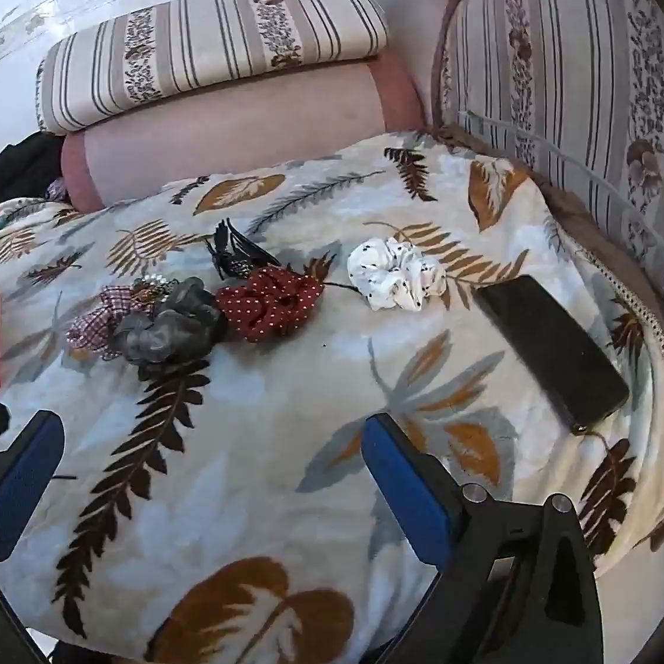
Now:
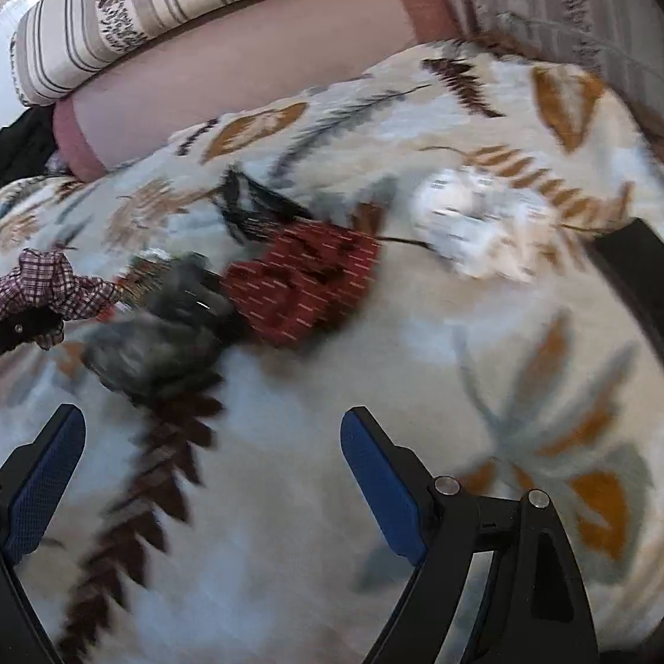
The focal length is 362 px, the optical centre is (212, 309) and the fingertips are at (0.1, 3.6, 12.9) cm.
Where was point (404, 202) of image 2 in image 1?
[344, 259]
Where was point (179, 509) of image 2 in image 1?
[175, 443]
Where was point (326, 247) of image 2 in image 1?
[288, 283]
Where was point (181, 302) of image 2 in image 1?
[189, 308]
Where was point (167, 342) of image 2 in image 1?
[184, 329]
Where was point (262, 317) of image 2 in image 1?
[243, 321]
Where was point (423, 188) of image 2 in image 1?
[358, 250]
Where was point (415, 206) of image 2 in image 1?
[351, 262]
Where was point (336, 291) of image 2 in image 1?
[292, 311]
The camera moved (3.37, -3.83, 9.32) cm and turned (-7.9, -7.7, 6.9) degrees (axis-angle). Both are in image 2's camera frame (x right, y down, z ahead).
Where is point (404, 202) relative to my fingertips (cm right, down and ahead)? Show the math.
Same point in image 1: (344, 259)
Lens distortion: too large to triangulate
Estimated depth ≈ 22.4 cm
Right of the camera ≈ 13.7 cm
Down from the camera ≈ -7.7 cm
From the fingertips = (right, down, depth) - fingertips = (13.7, -7.7, 22.4) - (0.1, 3.6, 12.9) = (13.6, -11.3, 9.5) cm
Would the fingertips close on that exact spot? no
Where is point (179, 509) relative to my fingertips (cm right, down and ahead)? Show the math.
Same point in image 1: (175, 443)
Lens distortion: too large to triangulate
Estimated depth ≈ 16.1 cm
Right of the camera ≈ -1.7 cm
Down from the camera ≈ 10.0 cm
From the fingertips = (right, down, depth) - fingertips = (-1.7, 10.0, 16.1) - (0.1, 3.6, 12.9) = (-1.8, 6.4, 3.2) cm
Would the fingertips close on that exact spot? no
